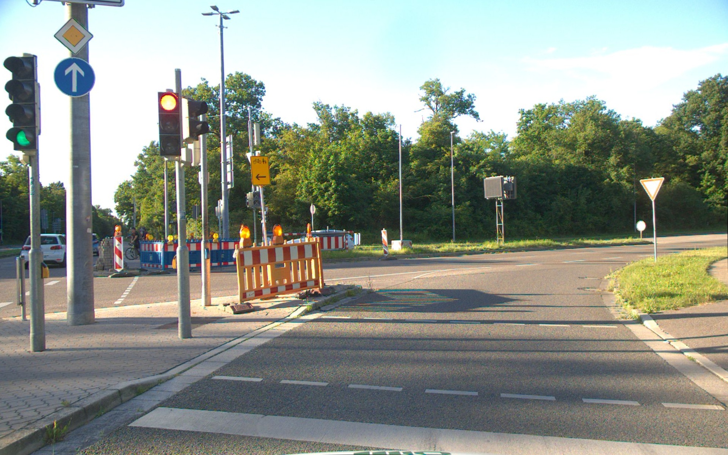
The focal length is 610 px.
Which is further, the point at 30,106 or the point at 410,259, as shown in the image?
the point at 410,259

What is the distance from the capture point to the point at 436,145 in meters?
68.4

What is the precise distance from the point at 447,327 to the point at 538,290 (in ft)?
18.3

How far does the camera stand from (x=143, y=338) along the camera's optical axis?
846 cm

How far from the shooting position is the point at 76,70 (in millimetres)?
9540

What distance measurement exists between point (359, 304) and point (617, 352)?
5.22 meters

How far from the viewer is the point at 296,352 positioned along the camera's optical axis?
739 cm

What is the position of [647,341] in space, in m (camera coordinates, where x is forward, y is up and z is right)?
(8.19, -1.50, 3.71)

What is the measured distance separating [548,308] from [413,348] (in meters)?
4.57

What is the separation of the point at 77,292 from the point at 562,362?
41.2 ft

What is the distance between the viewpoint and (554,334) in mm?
8568

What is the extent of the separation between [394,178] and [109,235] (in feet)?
160

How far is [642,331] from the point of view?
28.9 ft

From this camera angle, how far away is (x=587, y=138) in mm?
73326

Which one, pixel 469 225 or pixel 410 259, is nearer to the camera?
pixel 410 259

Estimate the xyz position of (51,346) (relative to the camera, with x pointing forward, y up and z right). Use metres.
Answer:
(7.81, -1.49, -4.06)

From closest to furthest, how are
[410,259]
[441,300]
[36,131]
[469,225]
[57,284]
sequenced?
[36,131] < [441,300] < [57,284] < [410,259] < [469,225]

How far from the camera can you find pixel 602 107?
79180mm

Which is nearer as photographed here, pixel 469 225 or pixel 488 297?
pixel 488 297

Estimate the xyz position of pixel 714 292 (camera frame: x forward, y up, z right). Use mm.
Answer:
(12157, -1291, 6832)

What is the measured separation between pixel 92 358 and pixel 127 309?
4558 mm

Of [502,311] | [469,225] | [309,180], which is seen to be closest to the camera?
[502,311]

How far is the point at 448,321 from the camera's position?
32.0ft
